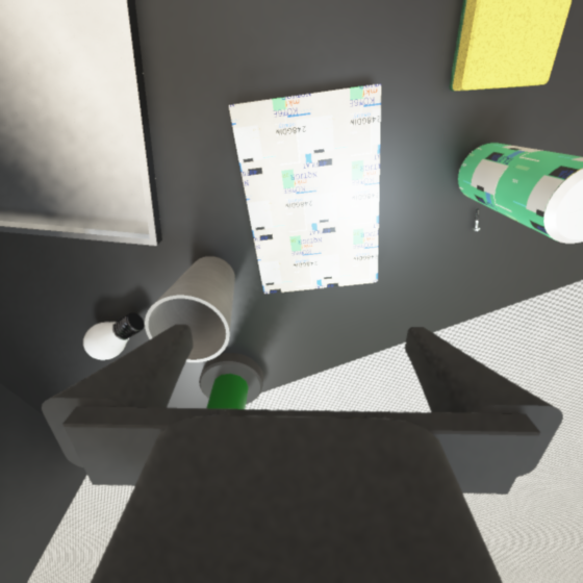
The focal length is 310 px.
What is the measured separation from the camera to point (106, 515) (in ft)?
6.55

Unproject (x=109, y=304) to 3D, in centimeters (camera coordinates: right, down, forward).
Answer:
(-23.0, 1.6, 39.8)

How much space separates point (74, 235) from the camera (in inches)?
13.15

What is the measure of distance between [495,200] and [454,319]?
0.19 metres

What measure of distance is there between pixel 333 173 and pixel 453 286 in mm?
211

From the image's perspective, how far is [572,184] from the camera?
0.645 feet

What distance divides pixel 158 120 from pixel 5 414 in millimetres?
478

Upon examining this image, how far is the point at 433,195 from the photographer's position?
33.0 cm

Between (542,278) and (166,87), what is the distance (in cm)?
46.1

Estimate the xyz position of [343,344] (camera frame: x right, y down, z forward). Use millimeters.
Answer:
(71, 72, 431)

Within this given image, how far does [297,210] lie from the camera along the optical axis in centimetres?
31.4

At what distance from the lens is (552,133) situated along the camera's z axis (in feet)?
0.99

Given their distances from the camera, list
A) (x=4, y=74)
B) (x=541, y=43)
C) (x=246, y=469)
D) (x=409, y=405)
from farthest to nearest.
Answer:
(x=409, y=405) → (x=4, y=74) → (x=541, y=43) → (x=246, y=469)

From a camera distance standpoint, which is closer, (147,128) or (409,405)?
(147,128)

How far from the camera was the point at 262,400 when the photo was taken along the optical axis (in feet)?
4.81

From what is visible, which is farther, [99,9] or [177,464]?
[99,9]

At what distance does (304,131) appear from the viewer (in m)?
0.28
